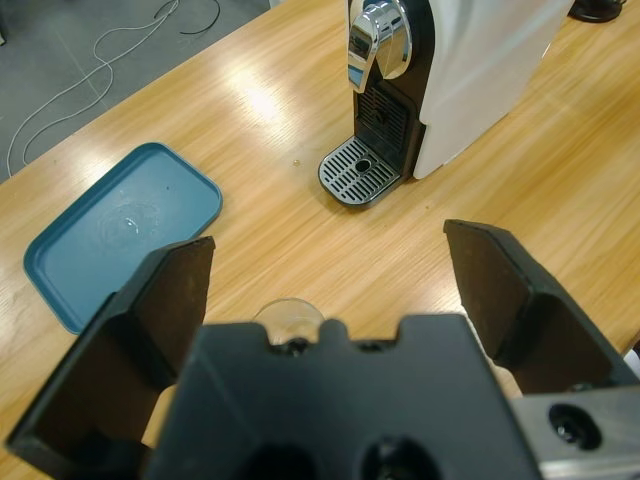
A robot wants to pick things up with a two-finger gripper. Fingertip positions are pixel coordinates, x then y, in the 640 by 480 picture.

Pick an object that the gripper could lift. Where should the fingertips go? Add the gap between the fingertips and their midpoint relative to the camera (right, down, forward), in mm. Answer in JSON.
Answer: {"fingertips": [[26, 286], [42, 273]], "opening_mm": 25, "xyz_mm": [-372, 26, 370]}

